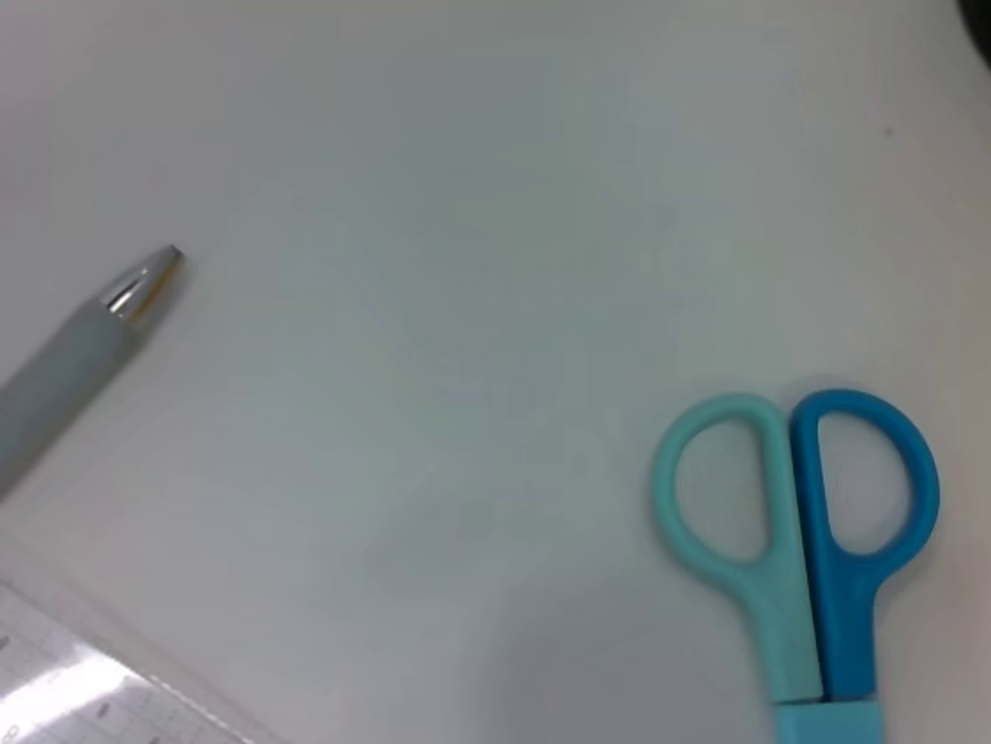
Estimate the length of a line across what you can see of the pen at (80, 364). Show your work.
Actual span ≈ 1.2 cm
Endpoints: (51, 337), (103, 385)
Span in pixels = √((103 - 51)² + (385 - 337)²) = 71 px
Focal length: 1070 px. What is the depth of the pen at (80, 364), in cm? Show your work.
Distance from the camera = focal length × actual span / span in pixels = 1070 × 1.2 / 71 = 18.1 cm
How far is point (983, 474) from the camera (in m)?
0.201
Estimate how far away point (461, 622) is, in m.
0.187
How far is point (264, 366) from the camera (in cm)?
20.0
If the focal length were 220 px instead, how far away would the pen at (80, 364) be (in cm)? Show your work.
Distance from the camera = focal length × actual span / span in pixels = 220 × 1.2 / 71 = 3.7 cm
